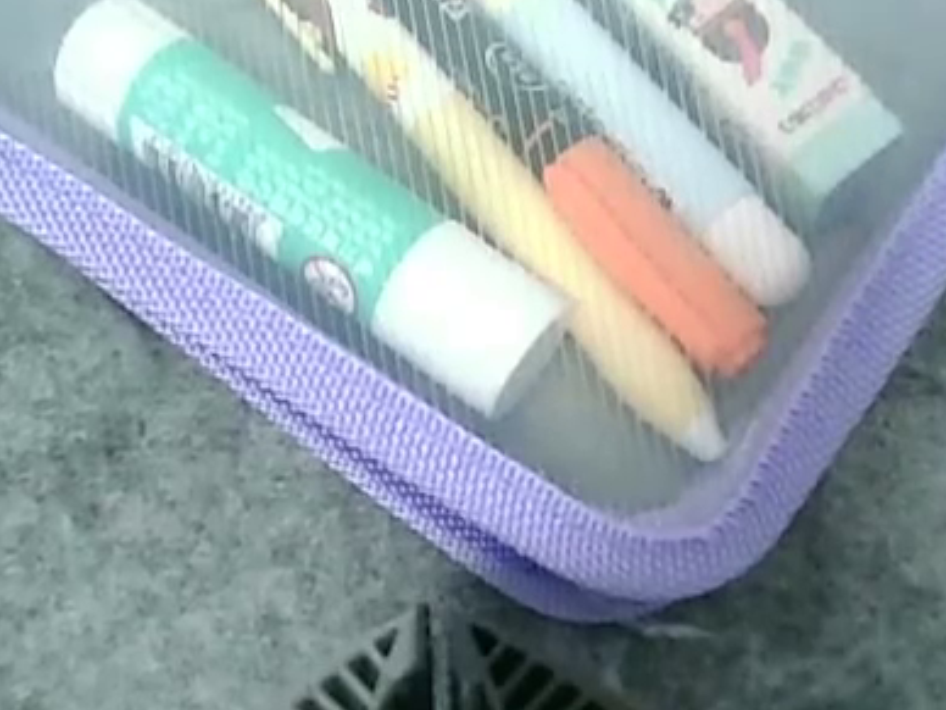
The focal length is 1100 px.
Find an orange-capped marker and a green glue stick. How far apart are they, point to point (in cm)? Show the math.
Orange-capped marker: at (661, 252), depth ≈ 16.8 cm
Green glue stick: at (308, 206), depth ≈ 16.1 cm
Offset across the image ≈ 5.3 cm
Depth offset = 16.8 - 16.1 = 0.7 cm
Total distance = √(offset across the image² + depth offset²) = √(5.3² + 0.7²) = 5.3 cm
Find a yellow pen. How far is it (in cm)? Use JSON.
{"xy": [552, 269], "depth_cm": 16.9}
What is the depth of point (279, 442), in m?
0.164
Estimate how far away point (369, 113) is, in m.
0.178
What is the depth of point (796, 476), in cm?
14.3
